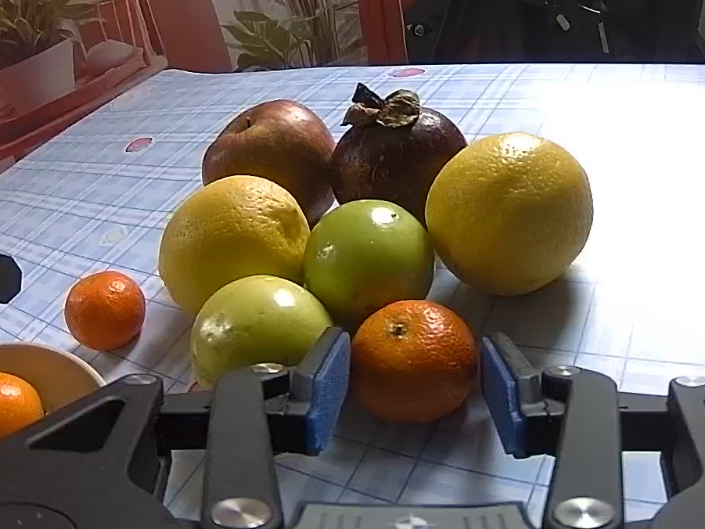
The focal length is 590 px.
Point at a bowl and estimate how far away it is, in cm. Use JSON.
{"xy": [56, 367], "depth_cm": 18.1}
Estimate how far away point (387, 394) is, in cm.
13.6
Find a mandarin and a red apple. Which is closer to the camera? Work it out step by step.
Mandarin: pixel (414, 361), depth ~ 13.6 cm
Red apple: pixel (271, 148), depth ~ 24.2 cm
Comparison: 13.6 < 24.2
Closer: mandarin
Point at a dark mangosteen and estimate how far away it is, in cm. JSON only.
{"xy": [398, 152], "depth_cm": 22.7}
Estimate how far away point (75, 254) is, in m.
0.30
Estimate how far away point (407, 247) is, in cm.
18.7
